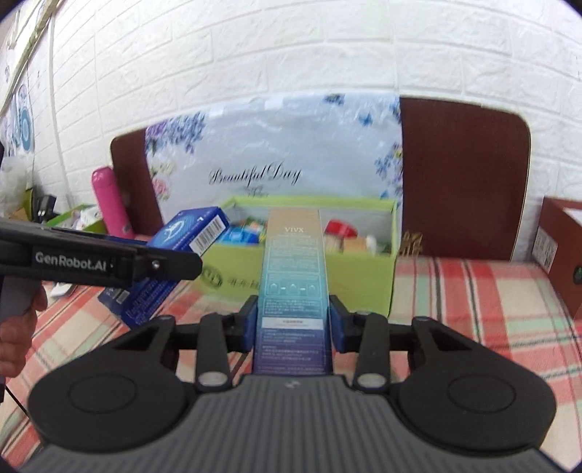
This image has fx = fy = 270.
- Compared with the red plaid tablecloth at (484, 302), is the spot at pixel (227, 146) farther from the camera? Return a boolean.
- True
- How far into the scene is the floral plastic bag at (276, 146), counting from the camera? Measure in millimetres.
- About 403 mm from the camera.
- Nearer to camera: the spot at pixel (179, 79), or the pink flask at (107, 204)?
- The spot at pixel (179, 79), I think.
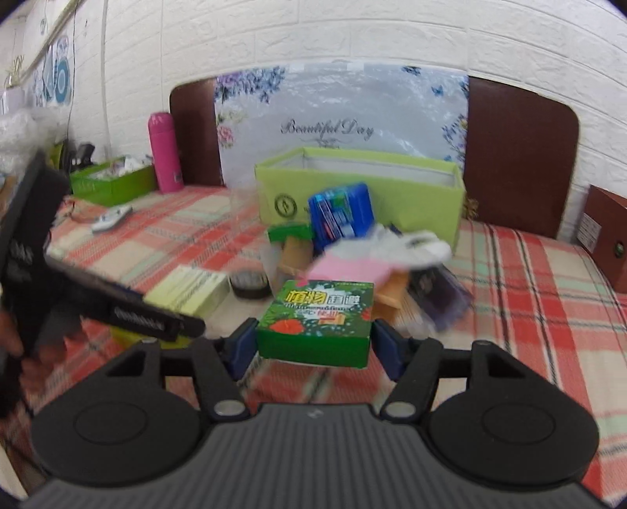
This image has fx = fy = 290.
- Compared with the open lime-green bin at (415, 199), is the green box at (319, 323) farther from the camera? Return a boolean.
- False
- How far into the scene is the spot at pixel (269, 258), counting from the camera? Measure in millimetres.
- About 347 mm from the camera.
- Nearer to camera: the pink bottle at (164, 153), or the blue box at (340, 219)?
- The blue box, I think.
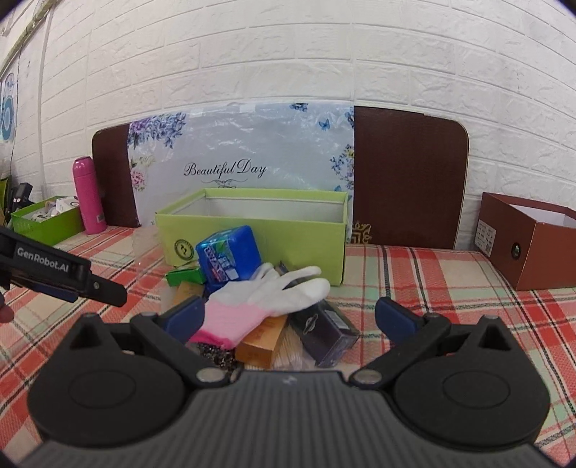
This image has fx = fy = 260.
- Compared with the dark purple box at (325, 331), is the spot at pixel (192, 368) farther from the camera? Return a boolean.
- False
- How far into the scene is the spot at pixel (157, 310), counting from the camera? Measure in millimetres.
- About 296 mm from the camera.
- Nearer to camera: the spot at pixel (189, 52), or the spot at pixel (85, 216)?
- The spot at pixel (189, 52), I think.
